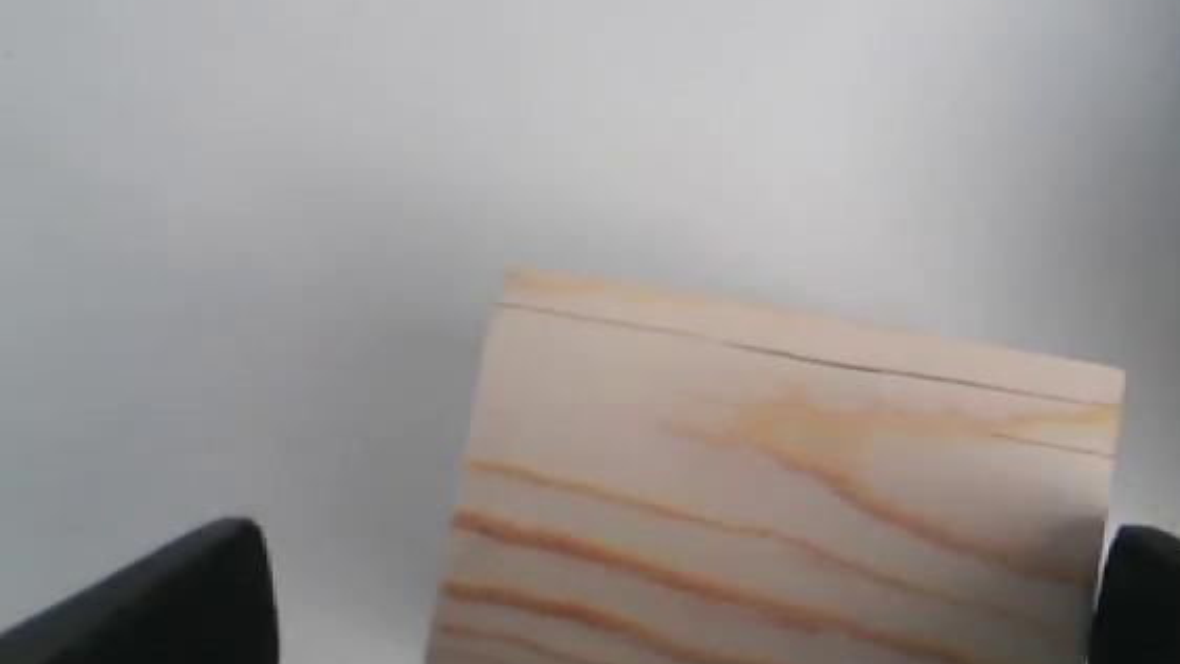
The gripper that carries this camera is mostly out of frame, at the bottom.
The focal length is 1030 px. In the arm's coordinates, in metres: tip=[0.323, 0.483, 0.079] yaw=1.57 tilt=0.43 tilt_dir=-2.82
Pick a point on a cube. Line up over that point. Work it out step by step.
Cube: at (777, 593)
Spot straight below the gripper: (683, 652)
Offset right in the picture ≈ 0.011 m
Offset up in the picture ≈ 0.008 m
Picture right, in the arm's axes = (cos(yaw), sin(yaw)) = (cos(1.57), sin(1.57)) = (0.001, 1.000)
Picture up, in the arm's axes = (-sin(yaw), cos(yaw)) = (-1.000, 0.001)
Move = offset right × picture right + offset up × picture up = 0.011 × (0.001, 1.000) + 0.008 × (-1.000, 0.001) = (-0.008, 0.011) m
Target = tip + move = (0.323, 0.483) + (-0.008, 0.011) = (0.315, 0.494) m
Length of the move = √((-0.008)² + 0.011²) = 0.014 m
Lined up already (within 0.02 m)? 0.014 < 0.02, so yes
